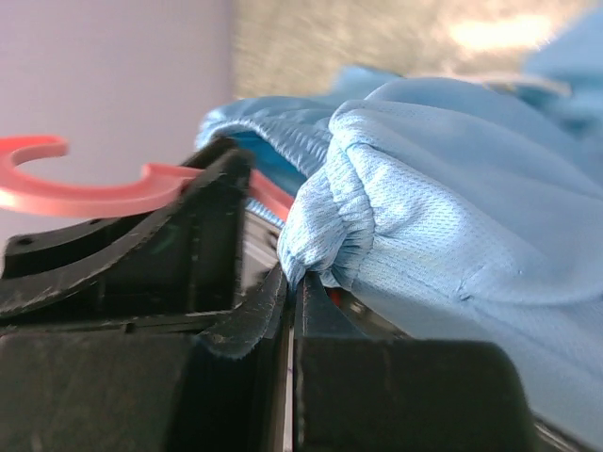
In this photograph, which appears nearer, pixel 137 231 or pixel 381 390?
pixel 381 390

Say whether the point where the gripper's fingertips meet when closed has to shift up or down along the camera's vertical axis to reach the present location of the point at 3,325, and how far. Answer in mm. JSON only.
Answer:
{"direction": "down", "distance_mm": 21}

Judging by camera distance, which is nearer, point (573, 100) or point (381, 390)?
point (381, 390)

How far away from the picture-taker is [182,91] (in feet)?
2.074

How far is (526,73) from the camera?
0.318 meters

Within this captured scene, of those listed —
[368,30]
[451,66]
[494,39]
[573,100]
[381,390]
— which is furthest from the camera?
[368,30]

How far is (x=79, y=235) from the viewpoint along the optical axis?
17.5cm

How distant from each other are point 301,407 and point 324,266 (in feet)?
0.324

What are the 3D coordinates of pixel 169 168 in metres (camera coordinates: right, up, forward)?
(-0.063, 0.025, 0.167)

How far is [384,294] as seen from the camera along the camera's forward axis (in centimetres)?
14.9

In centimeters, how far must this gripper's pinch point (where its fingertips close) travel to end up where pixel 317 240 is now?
2.9

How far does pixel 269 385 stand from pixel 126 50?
2.067 feet

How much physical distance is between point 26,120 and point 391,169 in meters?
0.566

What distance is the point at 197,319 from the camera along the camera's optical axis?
0.177 meters

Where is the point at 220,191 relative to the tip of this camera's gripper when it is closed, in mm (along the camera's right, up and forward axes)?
(-37, 34, 27)

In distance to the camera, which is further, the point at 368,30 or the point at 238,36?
the point at 238,36

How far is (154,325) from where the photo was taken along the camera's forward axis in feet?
0.551

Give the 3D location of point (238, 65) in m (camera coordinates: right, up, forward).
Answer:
(-0.119, 0.271, 0.630)

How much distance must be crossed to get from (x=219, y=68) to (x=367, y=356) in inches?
28.08

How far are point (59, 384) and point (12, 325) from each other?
0.150 meters

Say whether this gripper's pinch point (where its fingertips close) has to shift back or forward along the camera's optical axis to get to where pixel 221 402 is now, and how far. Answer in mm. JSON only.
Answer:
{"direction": "back", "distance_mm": 104}

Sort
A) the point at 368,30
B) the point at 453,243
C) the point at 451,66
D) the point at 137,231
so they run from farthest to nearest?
the point at 368,30, the point at 451,66, the point at 137,231, the point at 453,243

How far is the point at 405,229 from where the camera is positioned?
0.140 meters

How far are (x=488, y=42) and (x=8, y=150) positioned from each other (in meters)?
0.384

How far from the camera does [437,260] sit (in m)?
0.142

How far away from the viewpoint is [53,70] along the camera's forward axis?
1.639ft

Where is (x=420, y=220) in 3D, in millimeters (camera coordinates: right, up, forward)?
(41, 1, 137)
